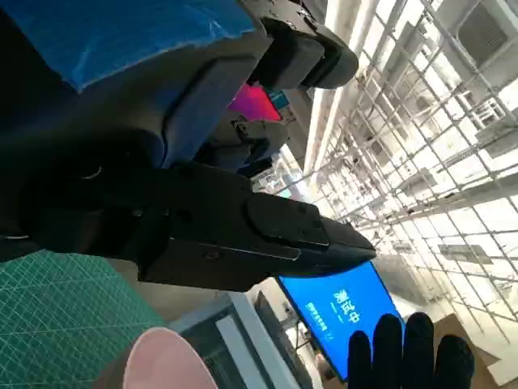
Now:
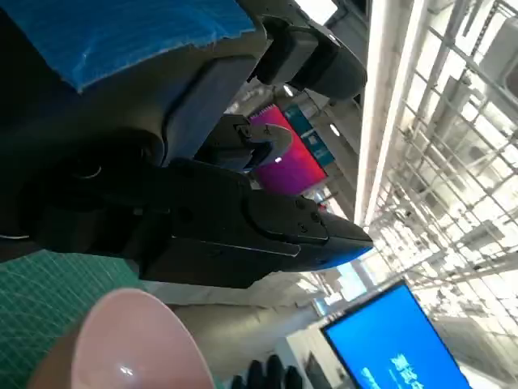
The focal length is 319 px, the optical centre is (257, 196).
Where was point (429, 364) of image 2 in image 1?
[366, 297]
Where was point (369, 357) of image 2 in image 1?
[315, 294]
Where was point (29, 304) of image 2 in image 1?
out of view
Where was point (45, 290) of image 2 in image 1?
out of view
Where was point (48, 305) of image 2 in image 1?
out of view
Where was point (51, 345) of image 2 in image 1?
out of view
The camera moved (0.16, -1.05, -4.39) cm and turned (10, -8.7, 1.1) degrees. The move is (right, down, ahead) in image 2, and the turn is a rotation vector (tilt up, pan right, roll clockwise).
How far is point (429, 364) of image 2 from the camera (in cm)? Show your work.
Same point in image 1: (366, 297)
Lens distortion: small
Corrected for the turn = (366, 297) rotated by (-10, 8.7, -1.1) degrees = (438, 370)
Parallax in x = 438 - 429 = 9 px, too small to triangulate
Estimated depth ≈ 103.8 cm
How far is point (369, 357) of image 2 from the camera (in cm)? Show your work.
Same point in image 1: (315, 294)
Lens distortion: small
Corrected for the turn = (315, 294) rotated by (-10, 8.7, -1.1) degrees = (376, 363)
Parallax in x = 376 - 369 = 7 px, too small to triangulate
Estimated depth ≈ 106.0 cm
